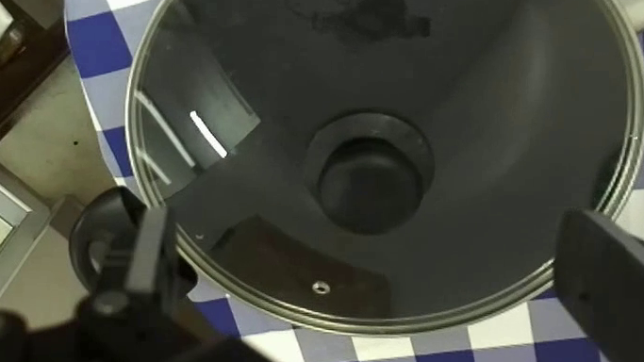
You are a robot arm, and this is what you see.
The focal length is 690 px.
Quick one: depth of the surface at <184, 55>?
[A] 51.3 cm
[B] 34.5 cm
Answer: [B]
depth of the surface at <26, 156> relative to the surface at <199, 71>, how much more
[A] 59.9 cm
[B] 108.1 cm
Answer: [B]
Quick one: depth of the knob @ <370, 187>?
[A] 20.4 cm
[B] 31.5 cm
Answer: [B]
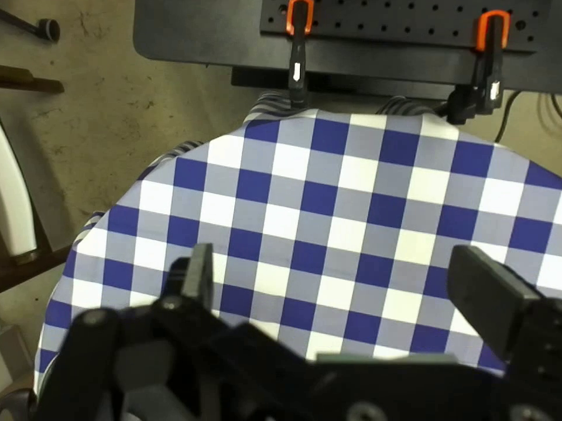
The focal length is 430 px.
Quick one: depth of the surface at <356, 207>?
[A] 36.3 cm
[B] 57.4 cm
Answer: [B]
depth of the surface at <72, 172> relative to the surface at <459, 85>, how much more
[A] 89.0 cm
[B] 408.2 cm
[C] 41.5 cm
[D] 190.6 cm
Answer: [A]
Quick one: depth of the surface at <148, 74>?
[A] 134.2 cm
[B] 86.8 cm
Answer: [A]
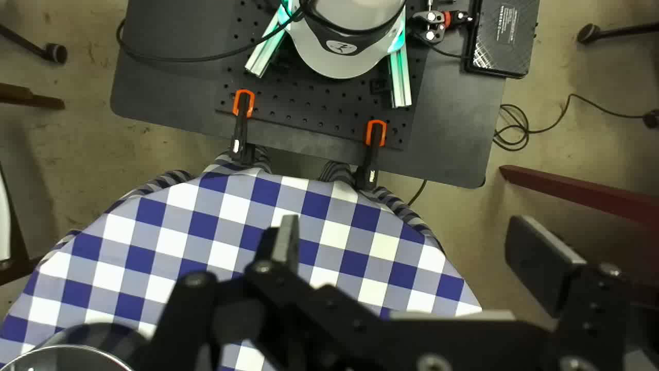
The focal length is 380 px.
Quick one: depth of the surface at <104, 331>?
[A] 31.8 cm
[B] 59.1 cm
Answer: [B]
depth of the surface at <572, 93> relative to the surface at <368, 148>, how much more
[A] 36.5 cm
[B] 77.5 cm
Answer: [B]
Quick one: depth of the surface at <48, 85>?
[A] 559.6 cm
[B] 218.3 cm
[C] 136.4 cm
[D] 349.6 cm
Answer: [C]
